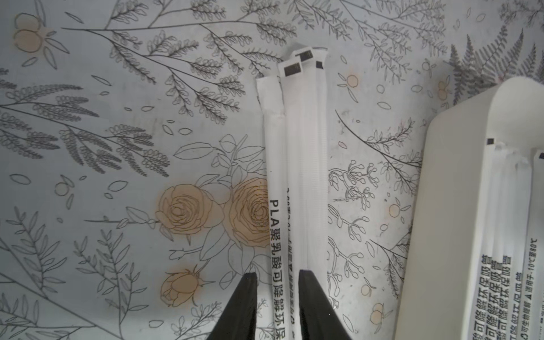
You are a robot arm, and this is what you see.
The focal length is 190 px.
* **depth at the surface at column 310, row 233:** 5 inches.
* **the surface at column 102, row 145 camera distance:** 4 inches.
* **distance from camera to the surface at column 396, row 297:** 5 inches.
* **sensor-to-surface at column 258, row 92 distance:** 4 inches.
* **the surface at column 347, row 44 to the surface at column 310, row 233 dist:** 5 inches.
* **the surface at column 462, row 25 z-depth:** 6 inches.
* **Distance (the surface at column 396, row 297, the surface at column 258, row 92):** 6 inches.
